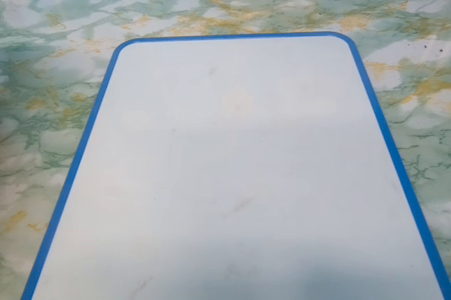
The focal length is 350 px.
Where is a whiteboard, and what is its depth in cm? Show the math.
Location: (236, 247)
Edges: (42, 244), (432, 242)
Size in the image = sqrt((432 - 42)^2 + (244 - 242)^2) = 390 px
True size: about 20.9 cm
Distance = focal length * true size / size in the image = 350 * 20.9 / 390 = 18.8 cm
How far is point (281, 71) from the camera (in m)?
0.284
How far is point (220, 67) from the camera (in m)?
0.295
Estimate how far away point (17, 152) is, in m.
0.248
